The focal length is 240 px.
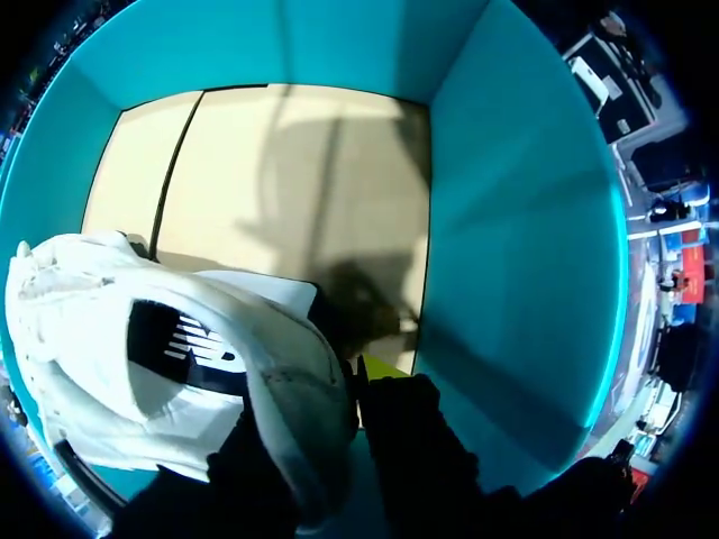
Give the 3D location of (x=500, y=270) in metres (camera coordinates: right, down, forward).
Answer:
(0.062, 0.000, 0.086)

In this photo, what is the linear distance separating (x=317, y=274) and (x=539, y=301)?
5.03 inches

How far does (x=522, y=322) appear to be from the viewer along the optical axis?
0.068 meters

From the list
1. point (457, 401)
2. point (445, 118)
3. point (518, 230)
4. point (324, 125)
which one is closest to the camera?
point (518, 230)

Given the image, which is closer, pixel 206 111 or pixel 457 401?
pixel 457 401

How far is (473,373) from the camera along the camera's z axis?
92mm

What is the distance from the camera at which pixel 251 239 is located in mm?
152

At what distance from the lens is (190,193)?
14.8 centimetres

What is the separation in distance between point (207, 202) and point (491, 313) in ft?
0.628

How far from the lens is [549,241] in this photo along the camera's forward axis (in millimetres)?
59

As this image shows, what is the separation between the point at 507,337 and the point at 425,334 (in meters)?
0.078

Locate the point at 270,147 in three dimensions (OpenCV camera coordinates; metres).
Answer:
(-0.062, -0.092, 0.156)

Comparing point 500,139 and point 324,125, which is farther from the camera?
point 324,125

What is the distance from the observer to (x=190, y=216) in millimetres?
148

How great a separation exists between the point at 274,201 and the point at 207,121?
111mm

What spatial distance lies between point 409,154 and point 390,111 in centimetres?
4.5

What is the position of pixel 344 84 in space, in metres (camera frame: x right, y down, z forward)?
(-0.006, -0.156, 0.157)

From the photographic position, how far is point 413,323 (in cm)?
16.1

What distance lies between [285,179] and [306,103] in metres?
0.073

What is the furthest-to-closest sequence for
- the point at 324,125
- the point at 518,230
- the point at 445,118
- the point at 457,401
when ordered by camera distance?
the point at 324,125 > the point at 445,118 > the point at 457,401 > the point at 518,230

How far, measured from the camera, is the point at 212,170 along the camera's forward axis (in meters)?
0.151

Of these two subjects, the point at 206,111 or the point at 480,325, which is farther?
the point at 206,111

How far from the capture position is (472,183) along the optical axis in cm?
11.1
